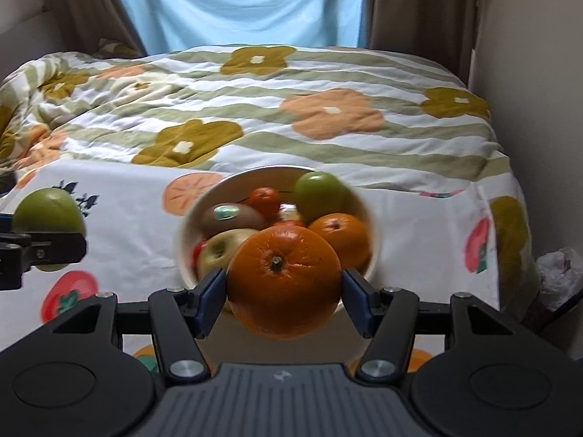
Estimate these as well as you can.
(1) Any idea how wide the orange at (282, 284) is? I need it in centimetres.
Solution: I'd say 4.5 cm.
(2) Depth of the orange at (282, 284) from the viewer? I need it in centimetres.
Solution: I'd estimate 12.0 cm.
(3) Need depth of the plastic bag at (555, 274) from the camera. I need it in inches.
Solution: Somewhere near 20.7 in.
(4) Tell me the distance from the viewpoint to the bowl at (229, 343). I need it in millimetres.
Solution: I'd say 259 mm.
